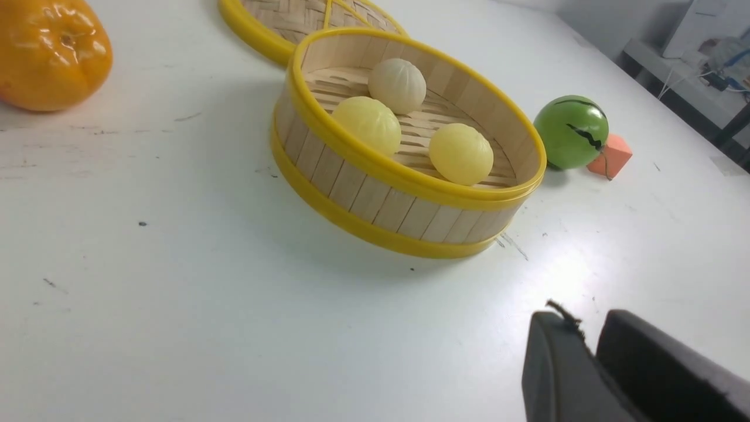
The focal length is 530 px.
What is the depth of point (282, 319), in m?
0.306
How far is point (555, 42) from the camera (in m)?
0.932
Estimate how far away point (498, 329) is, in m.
0.366
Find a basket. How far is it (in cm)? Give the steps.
Position in the image: (375, 198)
Opposite edges: (285, 87), (522, 205)
Size in the image = sqrt((522 - 285)^2 + (205 - 87)^2) = 265 px
Real size: about 19.4 cm
Distance from the camera = focal length * real size / size in the image = 530 * 19.4 / 265 = 38.8 cm
